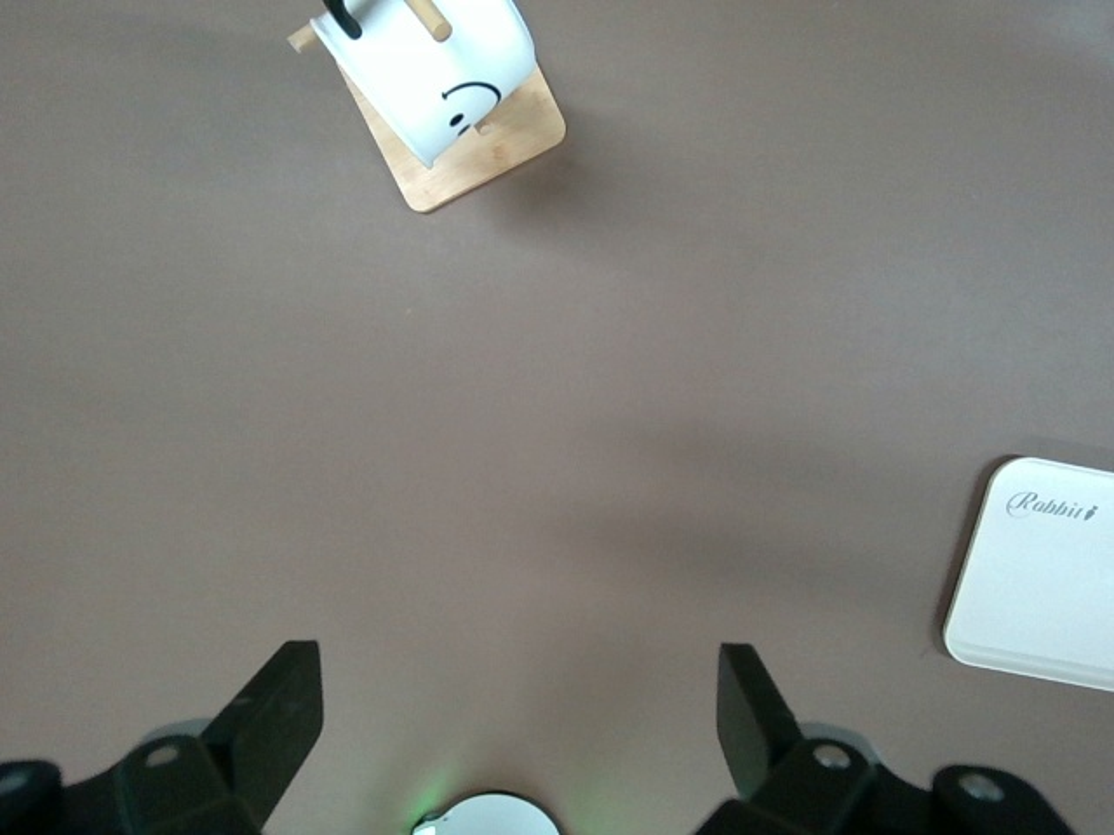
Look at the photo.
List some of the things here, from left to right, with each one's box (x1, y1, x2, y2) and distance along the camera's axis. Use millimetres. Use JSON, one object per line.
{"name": "wooden mug rack", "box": [287, 0, 566, 212], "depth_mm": 608}
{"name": "white mug", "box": [312, 0, 536, 167], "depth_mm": 347}
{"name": "white rectangular box", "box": [943, 458, 1114, 691], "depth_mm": 676}

